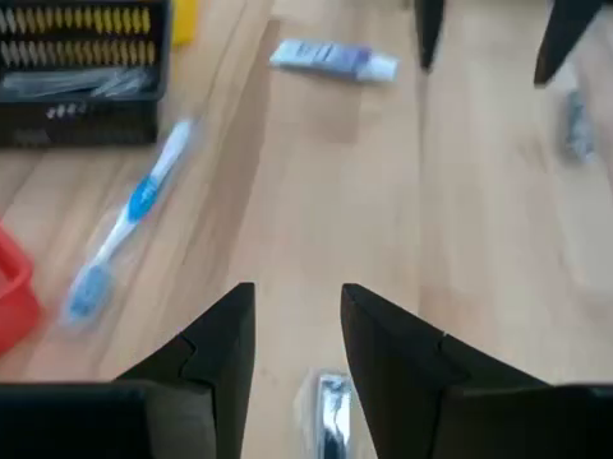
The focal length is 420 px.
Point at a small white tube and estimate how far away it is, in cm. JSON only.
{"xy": [333, 58], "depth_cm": 33.1}
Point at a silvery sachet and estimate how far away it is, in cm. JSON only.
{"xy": [330, 411], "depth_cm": 19.1}
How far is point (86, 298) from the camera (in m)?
0.215
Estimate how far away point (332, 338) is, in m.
0.220
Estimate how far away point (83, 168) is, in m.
0.274
